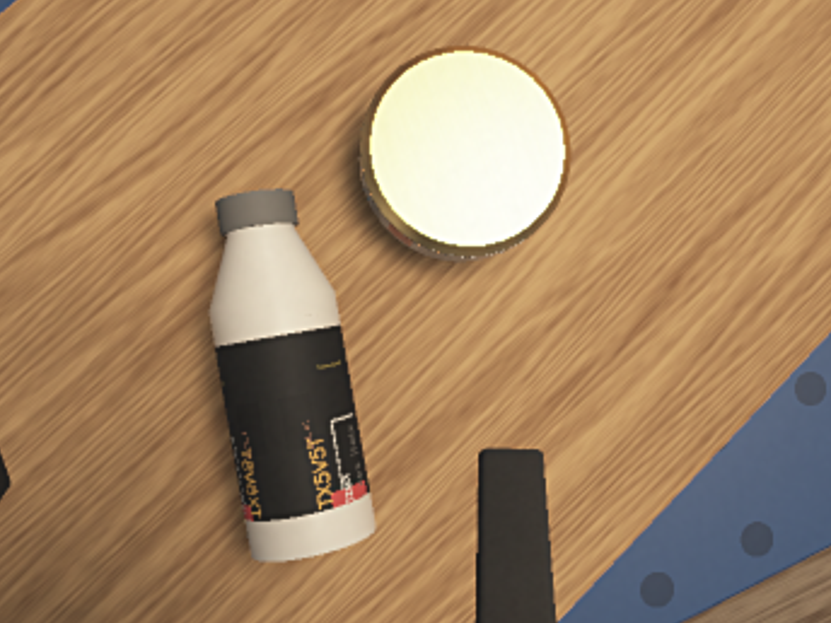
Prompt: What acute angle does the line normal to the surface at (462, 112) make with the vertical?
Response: 0 deg

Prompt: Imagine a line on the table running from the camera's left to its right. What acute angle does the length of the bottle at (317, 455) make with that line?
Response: 80 deg

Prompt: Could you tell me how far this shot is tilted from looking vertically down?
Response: 4 deg

